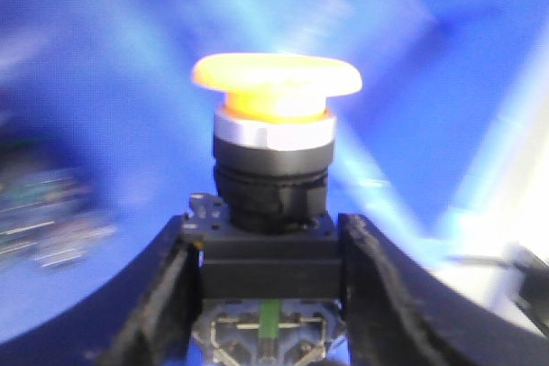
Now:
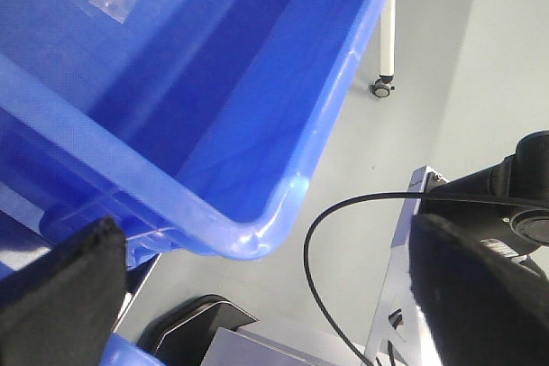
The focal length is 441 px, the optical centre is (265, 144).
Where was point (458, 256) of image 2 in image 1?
on the gripper
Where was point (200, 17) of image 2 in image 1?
hidden
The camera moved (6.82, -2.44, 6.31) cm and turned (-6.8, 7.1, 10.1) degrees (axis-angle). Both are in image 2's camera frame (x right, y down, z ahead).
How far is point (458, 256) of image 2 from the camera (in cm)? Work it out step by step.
In image 1: it moves with the camera, so can't triangulate
Estimated depth ≈ 8.5 cm
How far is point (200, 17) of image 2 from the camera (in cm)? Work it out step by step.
In image 1: hidden, so can't triangulate
Estimated depth ≈ 41.4 cm
